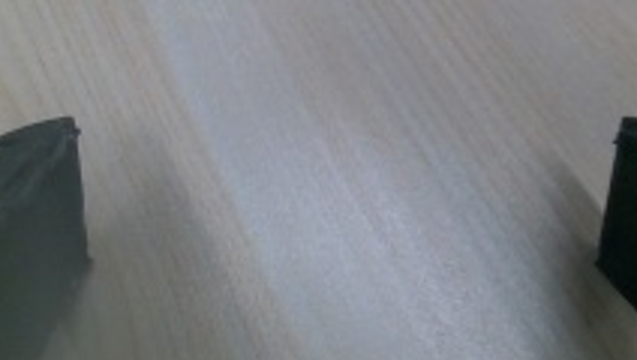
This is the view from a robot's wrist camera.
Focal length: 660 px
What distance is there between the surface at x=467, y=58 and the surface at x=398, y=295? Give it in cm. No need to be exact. 5 cm
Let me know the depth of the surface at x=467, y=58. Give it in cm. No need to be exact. 12 cm
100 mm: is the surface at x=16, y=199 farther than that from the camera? no
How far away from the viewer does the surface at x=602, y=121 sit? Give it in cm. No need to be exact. 12 cm
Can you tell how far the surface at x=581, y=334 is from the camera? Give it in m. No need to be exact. 0.10 m
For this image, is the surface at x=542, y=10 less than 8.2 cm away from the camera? no
